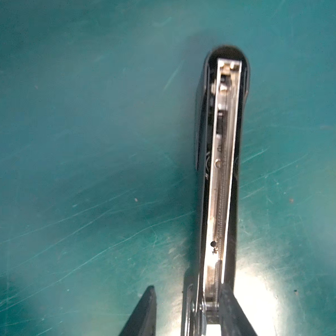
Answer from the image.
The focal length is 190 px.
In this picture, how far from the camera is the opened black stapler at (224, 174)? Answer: Depth: 10.9 cm.
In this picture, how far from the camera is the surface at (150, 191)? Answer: Depth: 13.8 cm.
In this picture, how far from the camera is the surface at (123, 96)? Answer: Depth: 13.9 cm.
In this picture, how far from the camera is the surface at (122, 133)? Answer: Depth: 13.9 cm.
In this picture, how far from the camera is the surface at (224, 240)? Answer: Depth: 10.9 cm.
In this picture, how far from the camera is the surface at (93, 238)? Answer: Depth: 14.0 cm.
